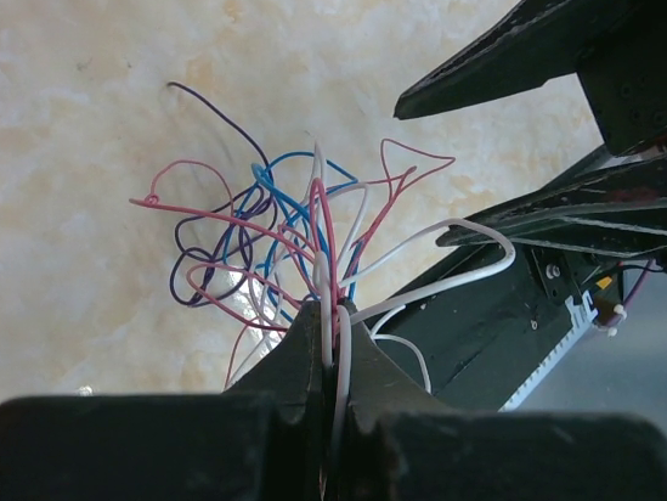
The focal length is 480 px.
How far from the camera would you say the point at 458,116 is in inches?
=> approximately 15.1 inches
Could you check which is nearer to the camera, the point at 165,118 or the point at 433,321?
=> the point at 165,118
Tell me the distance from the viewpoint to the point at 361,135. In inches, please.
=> approximately 12.9 inches
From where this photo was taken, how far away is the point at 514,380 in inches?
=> approximately 15.6 inches
